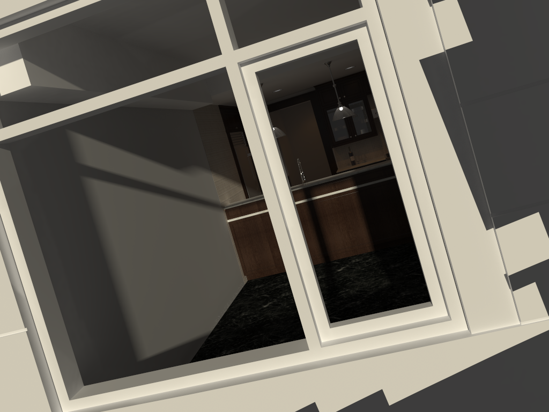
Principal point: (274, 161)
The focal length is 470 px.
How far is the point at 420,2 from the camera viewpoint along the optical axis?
2.21 meters

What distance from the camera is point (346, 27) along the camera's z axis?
2342 millimetres

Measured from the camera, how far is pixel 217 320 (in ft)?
17.4

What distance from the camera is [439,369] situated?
2.30m

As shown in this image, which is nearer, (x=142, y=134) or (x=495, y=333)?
(x=495, y=333)

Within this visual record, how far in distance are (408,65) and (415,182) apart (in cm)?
57

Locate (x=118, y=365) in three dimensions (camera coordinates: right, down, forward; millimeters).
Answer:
(-1126, 1467, 3410)

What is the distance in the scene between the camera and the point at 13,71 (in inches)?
113

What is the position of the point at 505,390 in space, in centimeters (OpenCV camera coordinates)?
(110, 110, 227)

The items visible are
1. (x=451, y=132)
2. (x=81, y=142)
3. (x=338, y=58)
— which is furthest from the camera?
(x=338, y=58)

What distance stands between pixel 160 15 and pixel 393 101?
2336 mm

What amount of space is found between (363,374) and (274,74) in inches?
174

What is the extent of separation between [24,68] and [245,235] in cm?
415

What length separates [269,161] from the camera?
2.50 meters

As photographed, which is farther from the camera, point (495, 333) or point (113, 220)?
point (113, 220)

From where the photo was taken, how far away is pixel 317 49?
7.90 feet

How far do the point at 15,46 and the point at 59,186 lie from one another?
0.99 metres

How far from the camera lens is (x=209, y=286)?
534cm

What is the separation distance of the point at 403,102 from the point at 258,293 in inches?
165

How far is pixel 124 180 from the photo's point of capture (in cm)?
420

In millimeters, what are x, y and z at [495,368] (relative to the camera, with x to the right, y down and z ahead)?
(1058, 990, 2264)

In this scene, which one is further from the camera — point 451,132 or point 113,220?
point 113,220

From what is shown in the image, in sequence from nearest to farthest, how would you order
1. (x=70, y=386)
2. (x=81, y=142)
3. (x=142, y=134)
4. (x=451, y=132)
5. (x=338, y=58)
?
(x=451, y=132), (x=70, y=386), (x=81, y=142), (x=142, y=134), (x=338, y=58)
